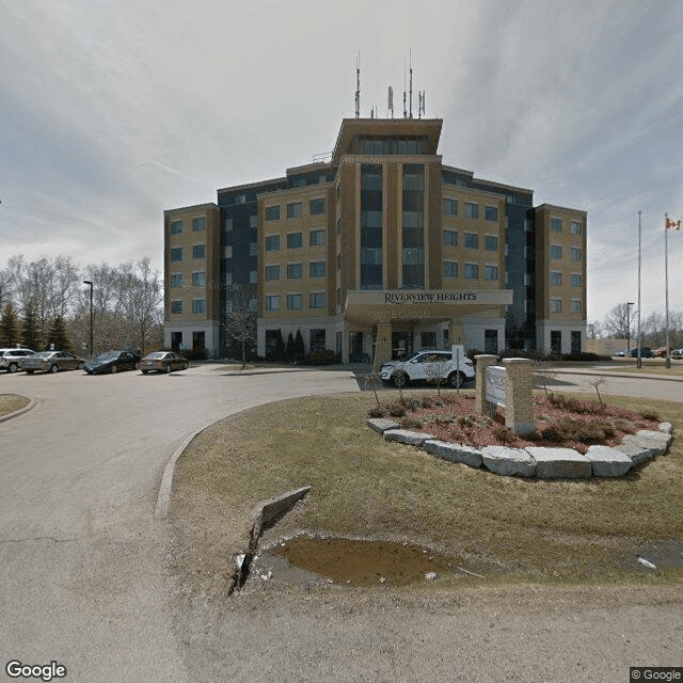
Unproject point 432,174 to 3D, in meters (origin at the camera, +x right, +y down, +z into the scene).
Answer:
(9.07, -16.60, 35.91)

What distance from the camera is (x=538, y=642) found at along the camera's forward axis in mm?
2639

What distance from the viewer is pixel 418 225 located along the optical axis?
3581cm

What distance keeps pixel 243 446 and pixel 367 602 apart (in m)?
4.60

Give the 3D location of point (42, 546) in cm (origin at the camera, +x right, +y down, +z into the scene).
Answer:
(-329, 226, 397)

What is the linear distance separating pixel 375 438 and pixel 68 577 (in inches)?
212

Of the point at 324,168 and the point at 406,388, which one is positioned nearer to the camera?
the point at 406,388

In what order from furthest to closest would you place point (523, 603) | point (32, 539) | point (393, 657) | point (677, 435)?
point (677, 435) > point (32, 539) > point (523, 603) > point (393, 657)

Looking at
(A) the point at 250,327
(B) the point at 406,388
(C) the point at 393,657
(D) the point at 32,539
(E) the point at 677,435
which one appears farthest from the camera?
(A) the point at 250,327

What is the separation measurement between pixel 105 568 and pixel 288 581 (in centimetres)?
186

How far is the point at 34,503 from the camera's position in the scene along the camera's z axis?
504 centimetres

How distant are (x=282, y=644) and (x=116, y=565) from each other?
2.09m

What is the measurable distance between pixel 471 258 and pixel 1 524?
42897mm

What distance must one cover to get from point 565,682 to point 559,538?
227 cm

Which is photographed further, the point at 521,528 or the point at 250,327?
the point at 250,327

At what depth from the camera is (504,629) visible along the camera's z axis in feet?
9.15

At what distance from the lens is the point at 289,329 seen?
4022 cm

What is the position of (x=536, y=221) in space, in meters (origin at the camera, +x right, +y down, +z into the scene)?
(25.72, -15.86, 47.72)

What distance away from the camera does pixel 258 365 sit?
108 ft

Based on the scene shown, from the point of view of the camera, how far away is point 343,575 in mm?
3594

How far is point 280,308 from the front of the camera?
4109 cm

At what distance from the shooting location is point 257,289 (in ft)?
141

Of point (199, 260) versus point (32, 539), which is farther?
point (199, 260)
